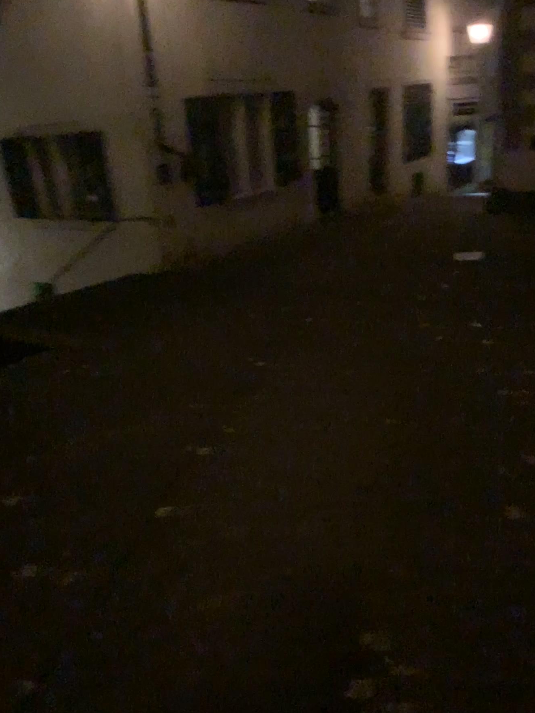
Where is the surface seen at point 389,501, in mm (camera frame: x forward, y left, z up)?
(3124, -587, -700)

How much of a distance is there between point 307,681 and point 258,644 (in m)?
0.25

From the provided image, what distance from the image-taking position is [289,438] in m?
4.07

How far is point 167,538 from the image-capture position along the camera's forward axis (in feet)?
9.93

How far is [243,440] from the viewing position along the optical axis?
411 centimetres

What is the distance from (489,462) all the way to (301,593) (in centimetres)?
139

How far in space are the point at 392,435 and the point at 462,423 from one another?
0.44 meters

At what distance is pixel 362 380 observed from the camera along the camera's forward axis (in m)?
4.95

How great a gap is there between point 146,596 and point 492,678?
1.32 meters

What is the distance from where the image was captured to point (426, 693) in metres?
1.96

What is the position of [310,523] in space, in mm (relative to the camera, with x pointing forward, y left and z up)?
(3018, -200, -775)

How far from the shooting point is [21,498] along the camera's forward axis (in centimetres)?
349

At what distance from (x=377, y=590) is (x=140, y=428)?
2.39m

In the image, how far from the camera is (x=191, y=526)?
3.12m

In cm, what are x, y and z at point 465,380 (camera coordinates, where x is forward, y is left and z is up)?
(464, -142, -17)

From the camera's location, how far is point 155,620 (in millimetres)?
2438

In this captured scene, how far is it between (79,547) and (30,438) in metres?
1.57

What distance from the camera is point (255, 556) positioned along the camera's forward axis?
2.79m
